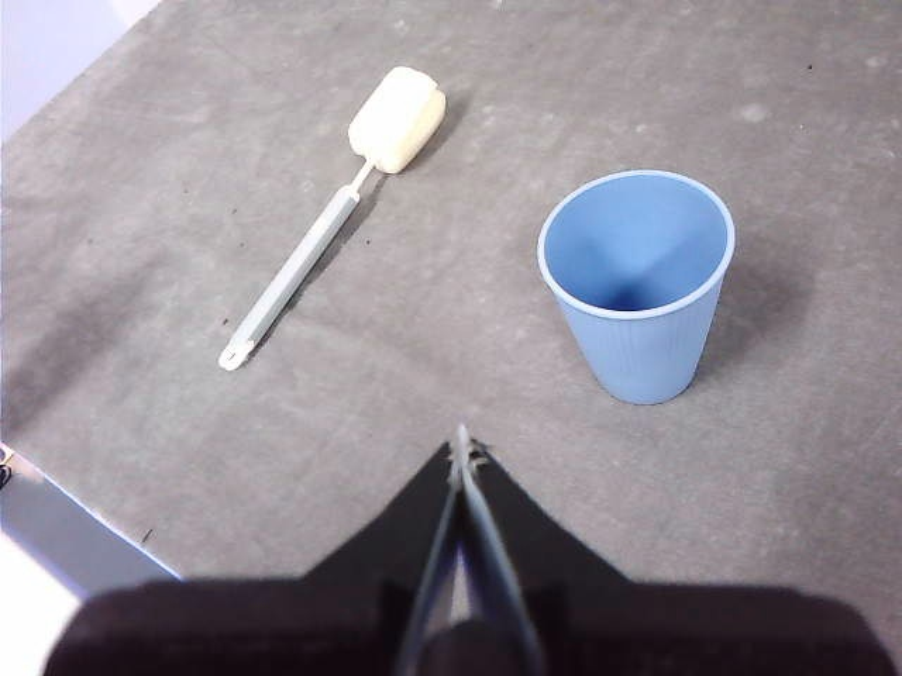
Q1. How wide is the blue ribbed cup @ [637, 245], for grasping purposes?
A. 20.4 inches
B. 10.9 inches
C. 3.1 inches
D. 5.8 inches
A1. C. 3.1 inches

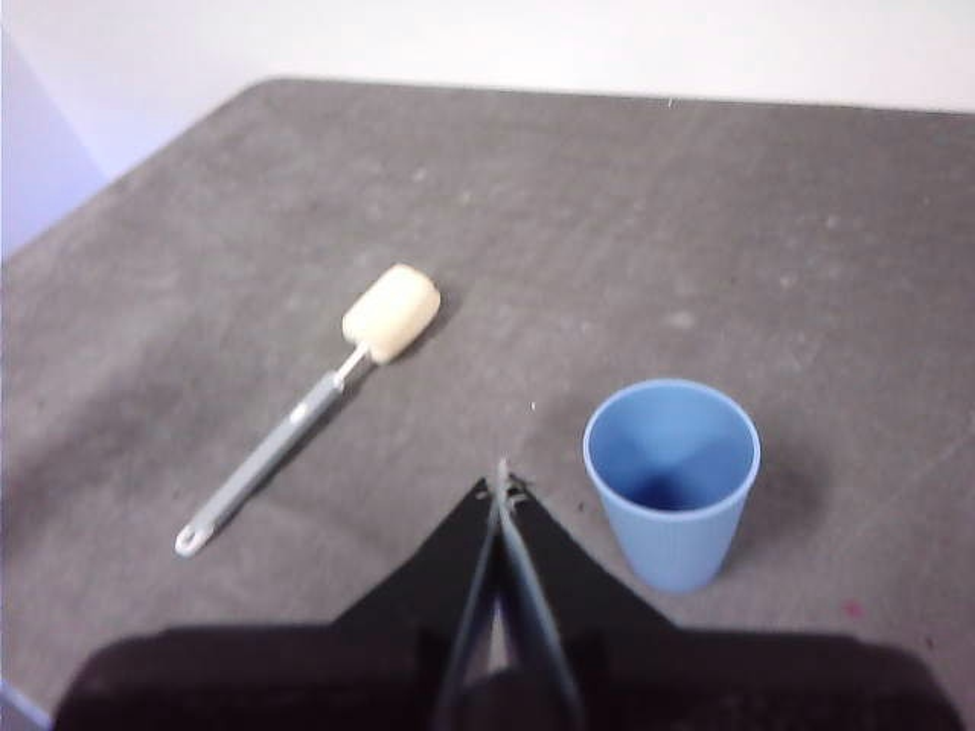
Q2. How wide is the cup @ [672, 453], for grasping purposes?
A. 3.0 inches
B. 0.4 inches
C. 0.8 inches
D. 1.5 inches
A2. A. 3.0 inches

